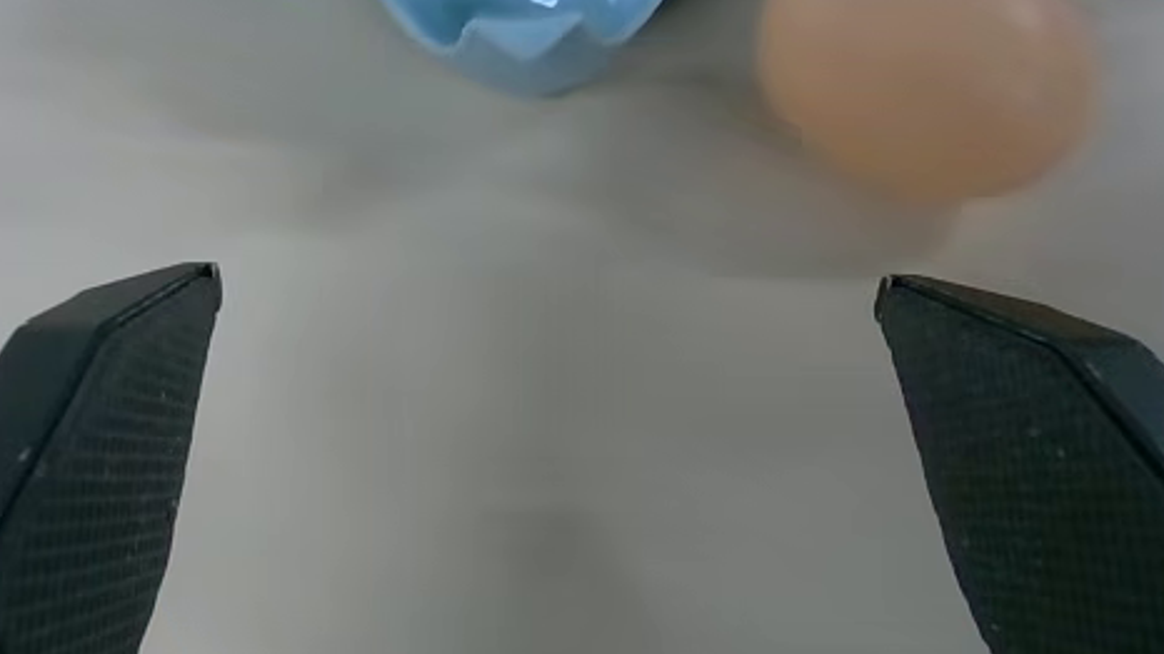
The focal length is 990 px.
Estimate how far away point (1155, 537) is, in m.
0.062
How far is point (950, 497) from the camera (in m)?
0.088
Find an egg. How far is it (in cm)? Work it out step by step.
Position in the image: (927, 61)
Edges: (761, 34), (1096, 90)
Apparent size = √((1096 − 761)² + (90 − 34)²) = 340 px
True size ≈ 4.4 cm
Distance = focal length × true size ÷ apparent size = 990 × 4.4 ÷ 340 = 12.8 cm
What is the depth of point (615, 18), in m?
0.165
